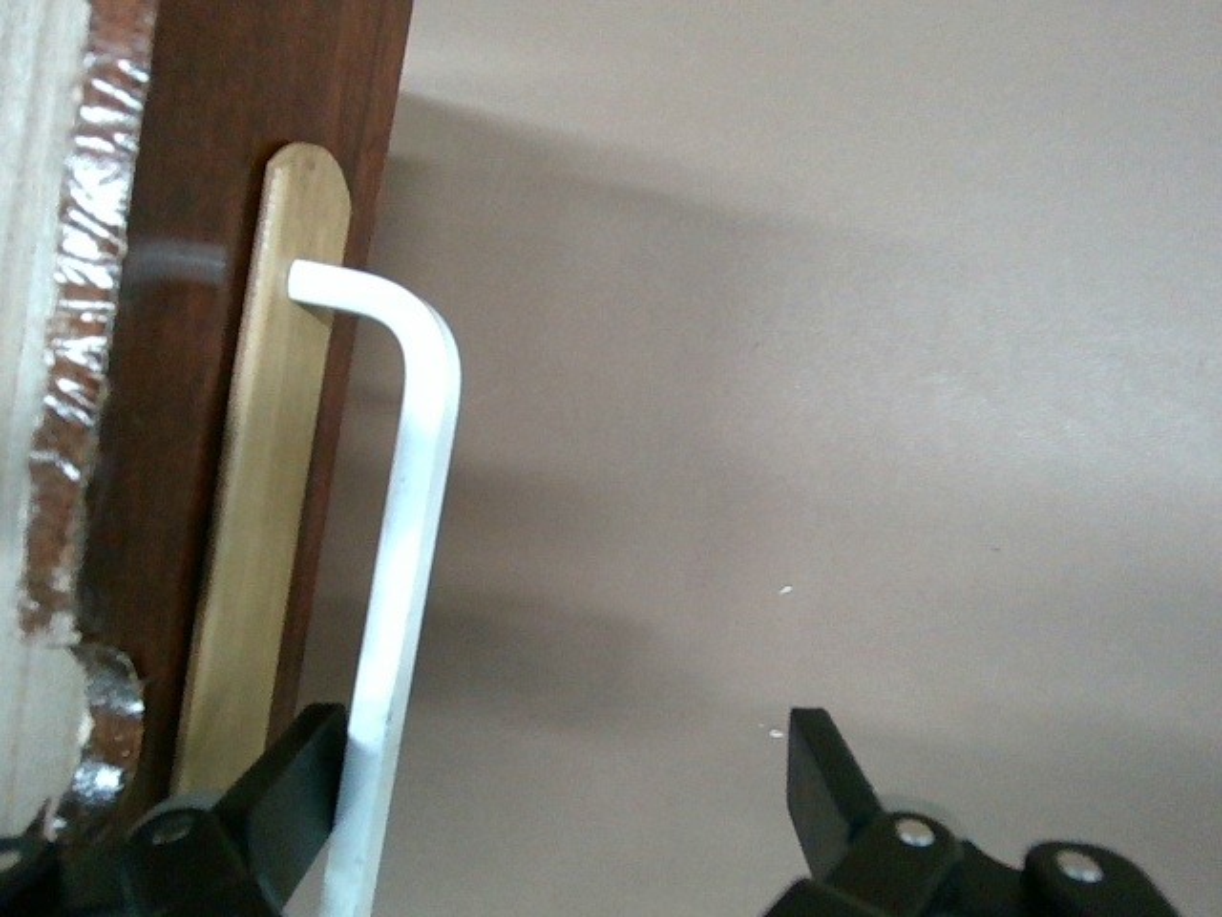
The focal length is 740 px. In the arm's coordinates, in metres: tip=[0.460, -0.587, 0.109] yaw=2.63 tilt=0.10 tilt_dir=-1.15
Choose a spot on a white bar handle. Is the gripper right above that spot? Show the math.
White bar handle: pixel (316, 285)
Going straight down, the gripper lands at: (616, 620)
Offset right in the image ≈ -0.041 m
Offset up in the image ≈ 0.097 m
Image right, in the arm's axes = (cos(yaw), sin(yaw)) = (cos(2.63), sin(2.63)) = (-0.872, 0.490)
Image up, in the arm's axes = (-sin(yaw), cos(yaw)) = (-0.490, -0.872)
Move = offset right · image right + offset up · image up = -0.041 · (-0.872, 0.490) + 0.097 · (-0.490, -0.872) = (-0.012, -0.105) m
Goal = tip + move = (0.460, -0.587) + (-0.012, -0.105) = (0.448, -0.692) m
Length of the move = √((-0.012)² + (-0.105)²) = 0.106 m
Lined up (within 0.02 m)? 0.106 ≥ 0.02, so no
